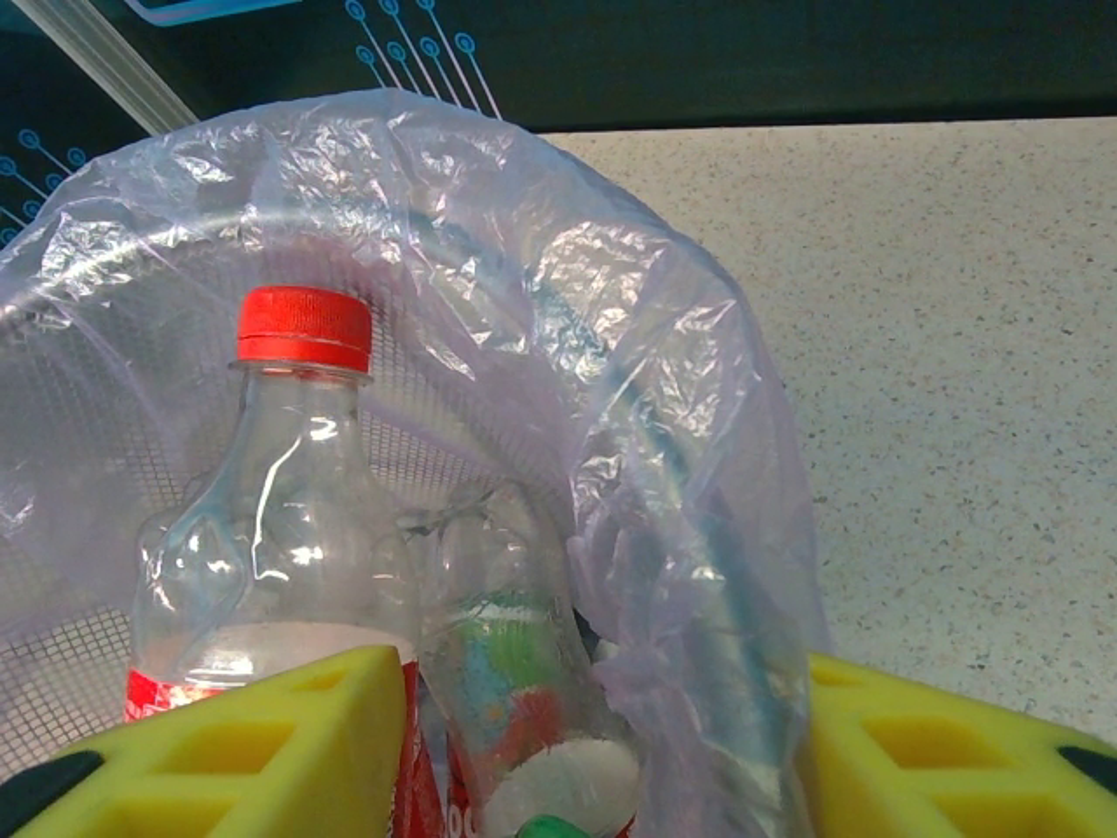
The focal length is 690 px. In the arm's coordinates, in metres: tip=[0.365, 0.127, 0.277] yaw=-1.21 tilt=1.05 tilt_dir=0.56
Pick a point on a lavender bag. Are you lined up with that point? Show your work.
Lavender bag: pixel (679, 365)
Where the gripper would land if lowered straight down: (764, 798)
Offset right in the image ≈ 0.022 m, after correcting for the viewing angle (in raw pixels, the point is left of the landing spot)
Offset up in the image ≈ 0.031 m
Image right, in the arm's axes = (cos(yaw), sin(yaw)) = (cos(-1.21), sin(-1.21)) = (0.353, -0.936)
Image up, in the arm's axes = (-sin(yaw), cos(yaw)) = (0.936, 0.353)
Move = offset right * image right + offset up * image up = 0.022 * (0.353, -0.936) + 0.031 * (0.936, 0.353) = (0.037, -0.010) m
Target = tip + move = (0.365, 0.127) + (0.037, -0.010) = (0.402, 0.117) m
Distance to move = sqrt(0.037^2 + (-0.010)^2) = 0.038 m
Lined up (within 0.02 m)? 0.038 >= 0.02, so no
